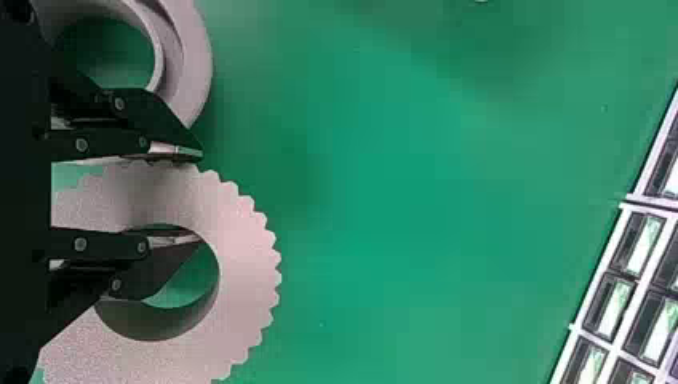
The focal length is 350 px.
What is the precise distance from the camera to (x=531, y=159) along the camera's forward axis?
338mm

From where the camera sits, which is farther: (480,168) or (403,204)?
(480,168)

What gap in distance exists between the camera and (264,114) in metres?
0.230

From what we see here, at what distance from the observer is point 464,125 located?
0.975ft

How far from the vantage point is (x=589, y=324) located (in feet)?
1.312

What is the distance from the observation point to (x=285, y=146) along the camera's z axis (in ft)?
0.783

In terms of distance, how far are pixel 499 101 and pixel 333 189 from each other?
0.175m

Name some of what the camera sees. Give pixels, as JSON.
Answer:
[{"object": "gray gear", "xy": [247, 264]}]

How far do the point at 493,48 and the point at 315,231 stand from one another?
0.216m

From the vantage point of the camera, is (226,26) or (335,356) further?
(335,356)

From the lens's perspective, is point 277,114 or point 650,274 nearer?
point 277,114

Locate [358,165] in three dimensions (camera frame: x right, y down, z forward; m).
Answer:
(0.014, -0.022, 0.263)

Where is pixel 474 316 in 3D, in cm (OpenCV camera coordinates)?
(13.4, 12.1, 34.5)

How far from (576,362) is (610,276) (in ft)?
0.356

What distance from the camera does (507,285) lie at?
1.173 ft

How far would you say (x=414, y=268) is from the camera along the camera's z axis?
0.303 meters

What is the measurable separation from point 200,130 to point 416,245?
194 mm

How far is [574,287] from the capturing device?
1.336 ft
